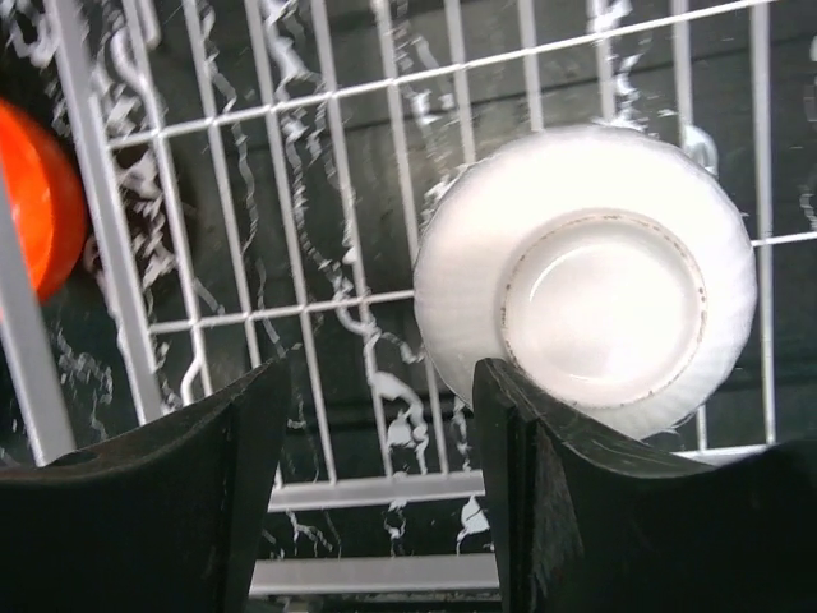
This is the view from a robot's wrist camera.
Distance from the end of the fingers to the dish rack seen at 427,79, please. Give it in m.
0.153 meters.

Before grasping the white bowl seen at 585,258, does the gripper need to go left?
No.

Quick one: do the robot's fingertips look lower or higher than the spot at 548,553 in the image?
Higher.

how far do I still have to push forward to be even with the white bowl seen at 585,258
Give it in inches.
0.3 inches.

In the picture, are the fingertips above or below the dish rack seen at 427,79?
Below.

